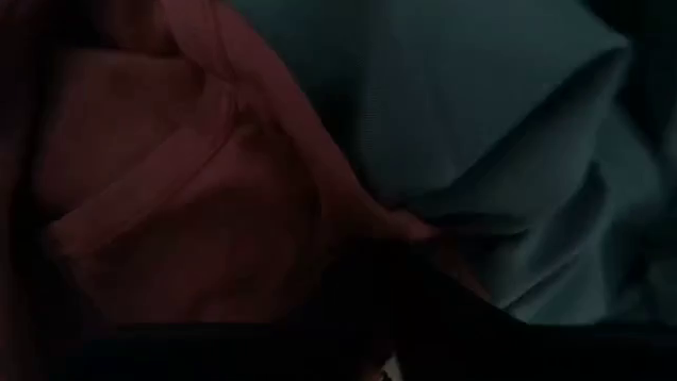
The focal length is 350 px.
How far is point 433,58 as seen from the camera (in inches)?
2.85

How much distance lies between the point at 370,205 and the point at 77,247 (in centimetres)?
7.2

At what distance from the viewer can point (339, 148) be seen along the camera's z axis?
0.280 feet

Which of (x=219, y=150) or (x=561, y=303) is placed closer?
(x=219, y=150)

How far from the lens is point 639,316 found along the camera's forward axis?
0.12 metres

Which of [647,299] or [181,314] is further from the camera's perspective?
[647,299]

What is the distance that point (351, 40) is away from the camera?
7.7 centimetres

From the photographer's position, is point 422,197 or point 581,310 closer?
point 422,197

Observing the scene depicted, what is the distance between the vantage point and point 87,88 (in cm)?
8.2

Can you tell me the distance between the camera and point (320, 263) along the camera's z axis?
9.4 centimetres

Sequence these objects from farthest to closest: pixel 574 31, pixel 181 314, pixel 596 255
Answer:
pixel 596 255 → pixel 181 314 → pixel 574 31

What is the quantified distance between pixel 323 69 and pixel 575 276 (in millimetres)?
103

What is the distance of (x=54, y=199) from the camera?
82mm

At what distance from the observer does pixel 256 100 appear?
7.8 centimetres

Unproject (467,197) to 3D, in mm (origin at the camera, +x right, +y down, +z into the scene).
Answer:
(32, 2, 84)

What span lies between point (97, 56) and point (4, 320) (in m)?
0.06

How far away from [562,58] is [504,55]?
0.01 m

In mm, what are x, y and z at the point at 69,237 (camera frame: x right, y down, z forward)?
(-64, 11, 82)

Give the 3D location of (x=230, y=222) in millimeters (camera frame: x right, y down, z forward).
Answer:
(-27, 8, 88)

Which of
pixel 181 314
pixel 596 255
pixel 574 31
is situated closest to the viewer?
pixel 574 31

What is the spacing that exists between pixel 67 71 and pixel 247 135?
0.150 ft

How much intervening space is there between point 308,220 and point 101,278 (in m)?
0.06

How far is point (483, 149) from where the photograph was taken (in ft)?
0.25
